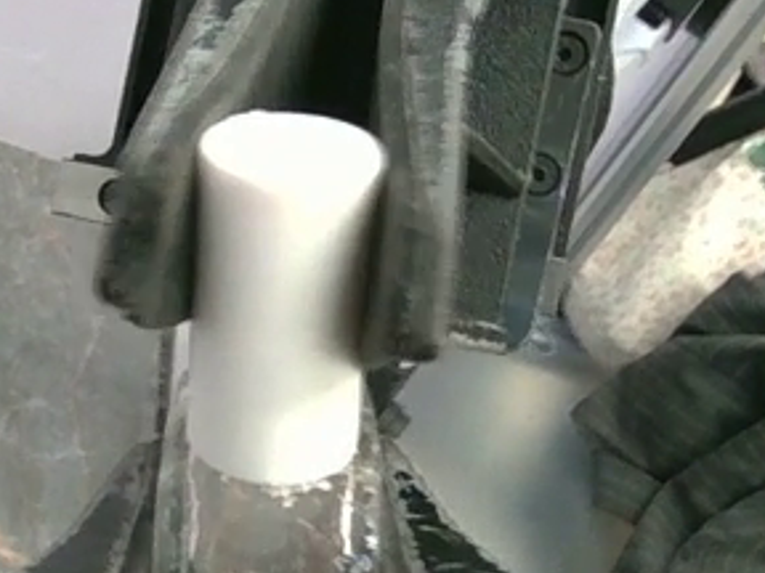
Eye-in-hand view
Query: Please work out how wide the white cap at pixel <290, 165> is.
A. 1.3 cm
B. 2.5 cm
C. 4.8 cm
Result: A
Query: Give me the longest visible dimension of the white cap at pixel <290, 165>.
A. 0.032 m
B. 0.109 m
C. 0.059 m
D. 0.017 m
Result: A
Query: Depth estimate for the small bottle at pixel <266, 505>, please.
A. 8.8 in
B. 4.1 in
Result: B
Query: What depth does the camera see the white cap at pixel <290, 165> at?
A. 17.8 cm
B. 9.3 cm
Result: B
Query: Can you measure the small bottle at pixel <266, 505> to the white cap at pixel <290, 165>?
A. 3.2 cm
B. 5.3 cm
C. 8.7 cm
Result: A
